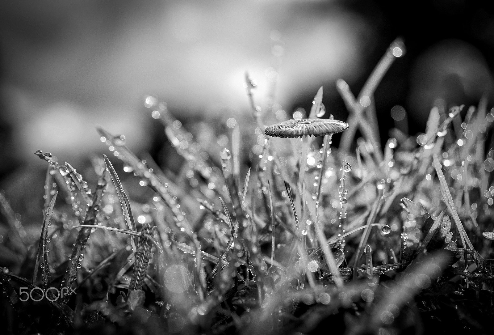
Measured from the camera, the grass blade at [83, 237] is 9.3 centimetres away.
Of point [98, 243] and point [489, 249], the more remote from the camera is point [98, 243].
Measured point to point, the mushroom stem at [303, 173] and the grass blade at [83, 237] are 5.6 centimetres apart.
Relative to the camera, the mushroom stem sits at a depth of 9.7 centimetres.
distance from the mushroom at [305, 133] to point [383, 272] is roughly 3.7 centimetres
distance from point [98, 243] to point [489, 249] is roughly 11.3 centimetres
